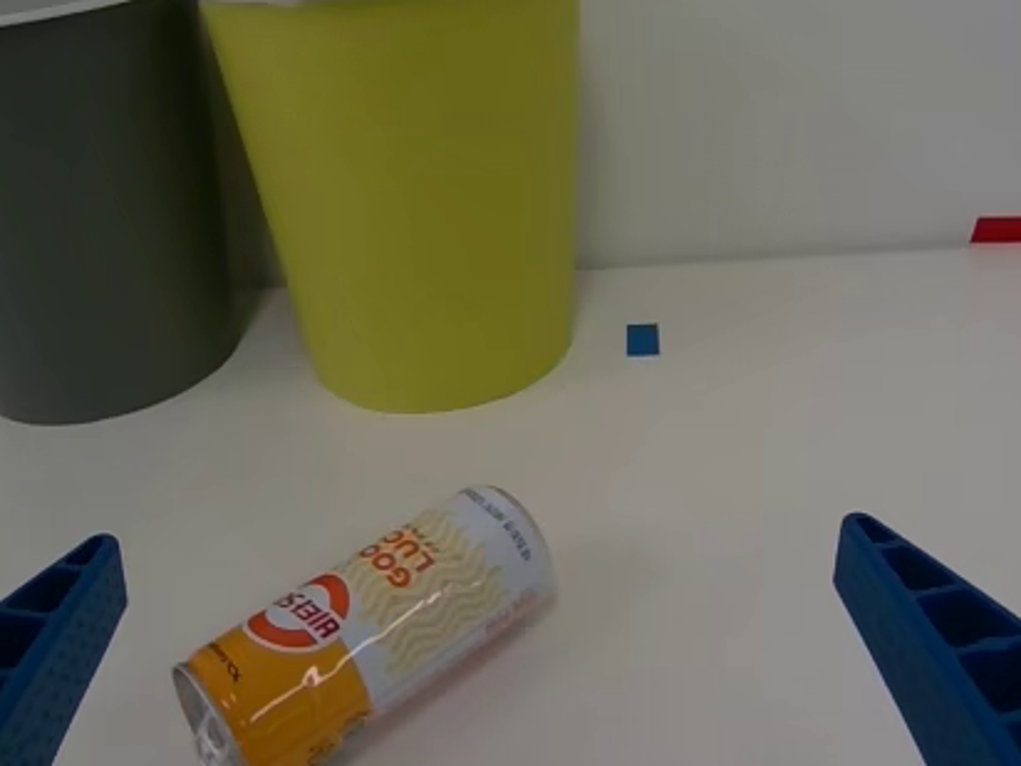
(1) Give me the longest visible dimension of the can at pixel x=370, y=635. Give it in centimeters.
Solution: Estimated 13.8 cm.
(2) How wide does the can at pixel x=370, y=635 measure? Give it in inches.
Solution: About 2.1 in, judging by the image.
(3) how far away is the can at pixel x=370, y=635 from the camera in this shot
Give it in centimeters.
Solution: It's about 32.5 cm away.
